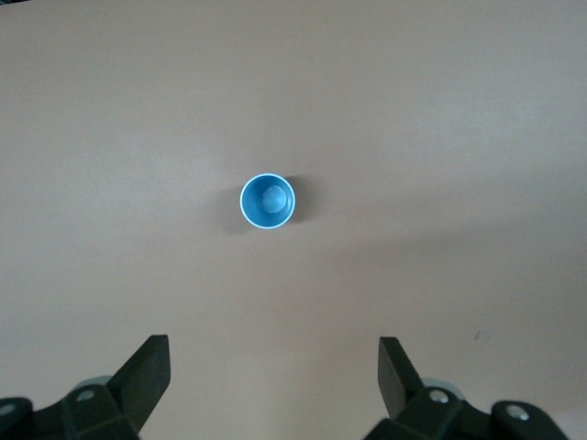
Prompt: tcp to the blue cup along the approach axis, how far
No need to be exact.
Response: Roughly 440 mm.

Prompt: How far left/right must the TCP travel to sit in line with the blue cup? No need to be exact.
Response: 37 mm left.

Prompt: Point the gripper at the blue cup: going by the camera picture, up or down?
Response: Up.

